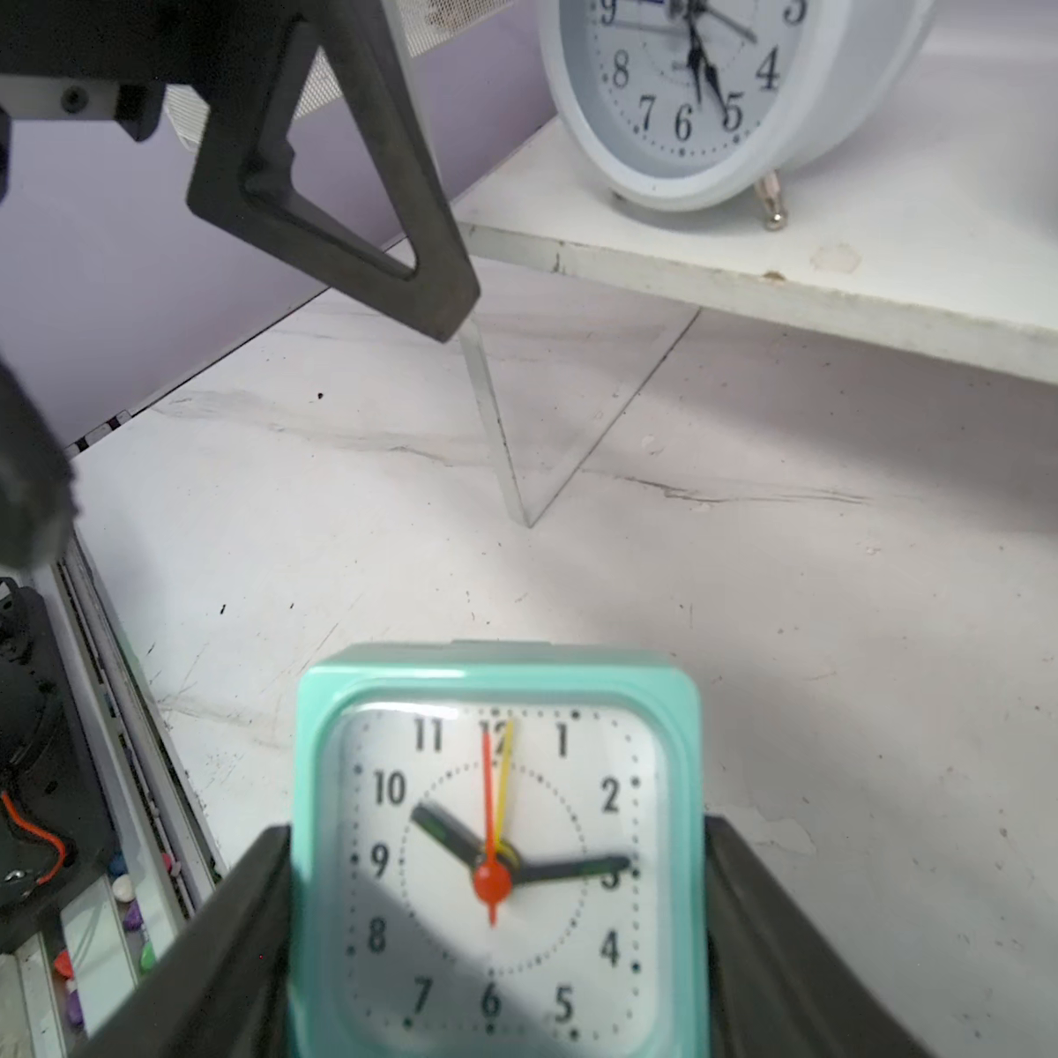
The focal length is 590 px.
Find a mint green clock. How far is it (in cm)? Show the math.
Pixel: (495, 769)
Edge pixels: (291, 850), (703, 850)
Size in the image = 703 − 291 = 412 px
True size ≈ 5.8 cm
Distance from the camera = focal length × true size / size in the image = 590 × 5.8 / 412 = 8.3 cm
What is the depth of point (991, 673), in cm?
23.5
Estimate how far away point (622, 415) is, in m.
0.366
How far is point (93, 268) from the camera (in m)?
0.493
